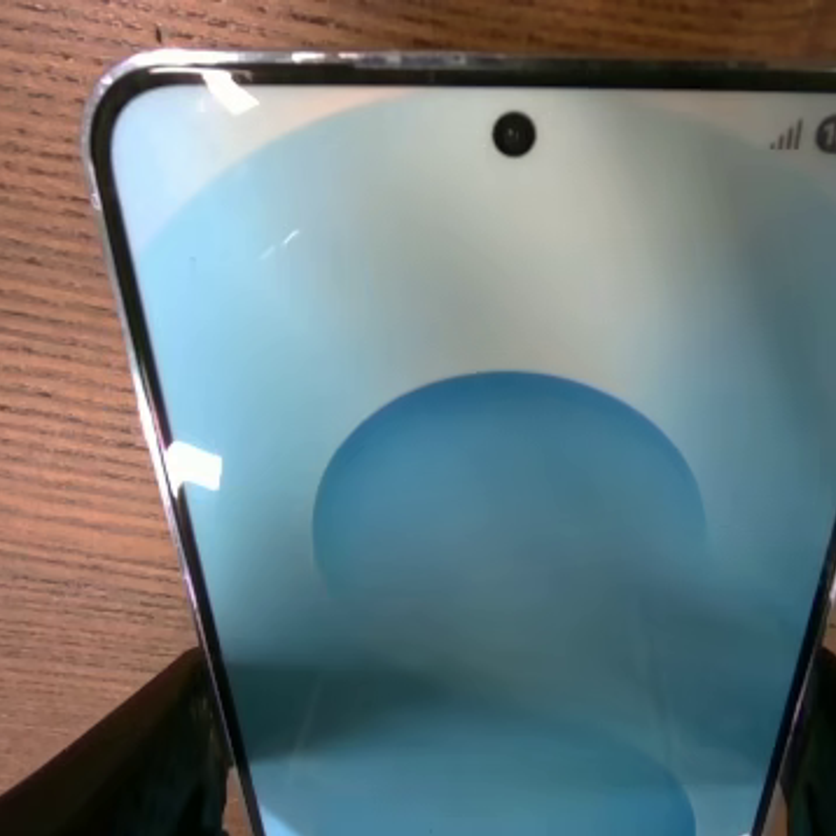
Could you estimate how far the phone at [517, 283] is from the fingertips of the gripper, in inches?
2.2 in.
